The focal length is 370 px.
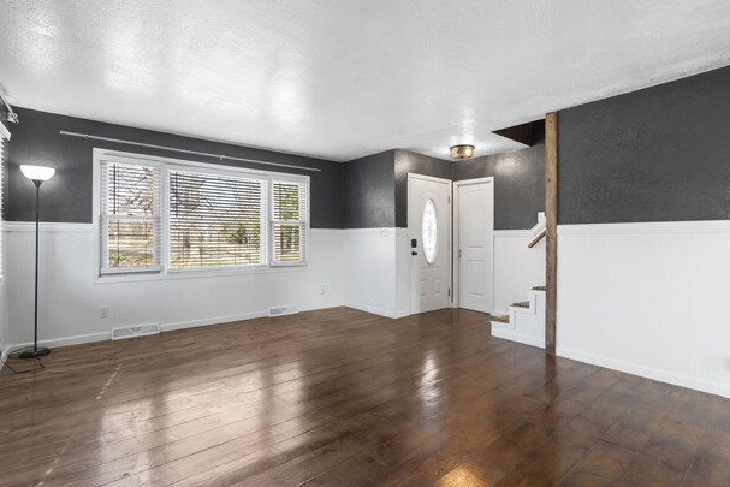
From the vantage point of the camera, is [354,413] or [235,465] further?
[354,413]

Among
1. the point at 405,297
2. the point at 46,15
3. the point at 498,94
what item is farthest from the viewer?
the point at 405,297

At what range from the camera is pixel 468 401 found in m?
2.73

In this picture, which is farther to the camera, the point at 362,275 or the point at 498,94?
the point at 362,275

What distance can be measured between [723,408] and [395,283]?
3544 millimetres

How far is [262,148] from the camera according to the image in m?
5.47

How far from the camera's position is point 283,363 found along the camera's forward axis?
3530 mm

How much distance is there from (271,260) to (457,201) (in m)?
3.24

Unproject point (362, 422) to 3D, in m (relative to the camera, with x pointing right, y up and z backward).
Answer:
(-0.02, -1.17, -2.39)

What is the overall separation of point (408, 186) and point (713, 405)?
13.2 feet

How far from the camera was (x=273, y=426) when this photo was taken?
2353 mm

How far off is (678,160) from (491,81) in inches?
66.6

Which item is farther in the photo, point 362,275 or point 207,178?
point 362,275

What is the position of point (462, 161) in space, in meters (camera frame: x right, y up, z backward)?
(1.65, 1.39, -6.19)

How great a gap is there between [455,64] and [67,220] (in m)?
4.32

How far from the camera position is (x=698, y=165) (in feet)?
9.79

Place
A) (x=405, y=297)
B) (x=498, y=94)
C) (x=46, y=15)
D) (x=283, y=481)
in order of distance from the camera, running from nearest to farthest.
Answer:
1. (x=283, y=481)
2. (x=46, y=15)
3. (x=498, y=94)
4. (x=405, y=297)

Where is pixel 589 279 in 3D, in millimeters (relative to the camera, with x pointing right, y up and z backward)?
(2197, -352, -3604)

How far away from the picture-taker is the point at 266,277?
18.2 ft

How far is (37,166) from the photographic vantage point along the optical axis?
3553 mm

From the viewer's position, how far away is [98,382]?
302 centimetres

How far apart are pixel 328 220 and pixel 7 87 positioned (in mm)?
4097

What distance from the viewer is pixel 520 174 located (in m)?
5.41
